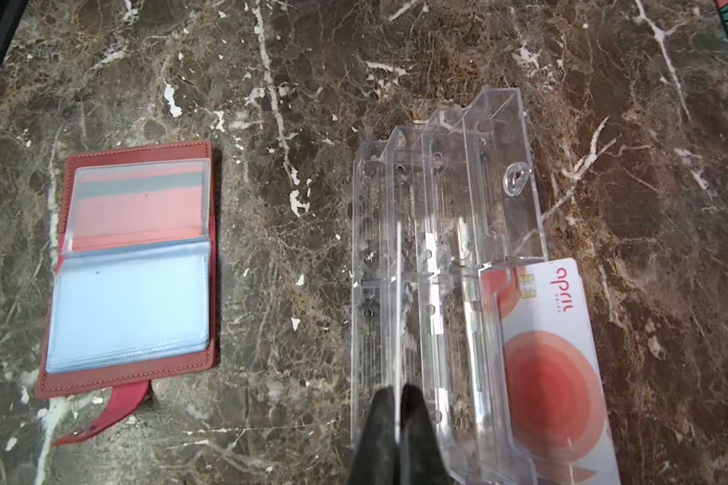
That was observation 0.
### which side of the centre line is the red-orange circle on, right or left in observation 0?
right

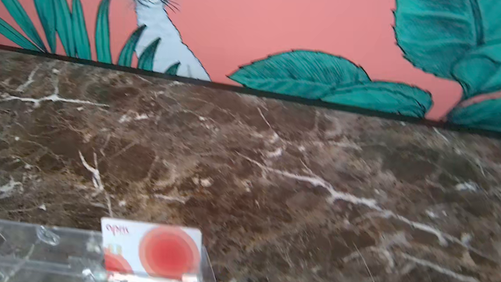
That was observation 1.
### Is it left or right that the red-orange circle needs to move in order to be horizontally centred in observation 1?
right

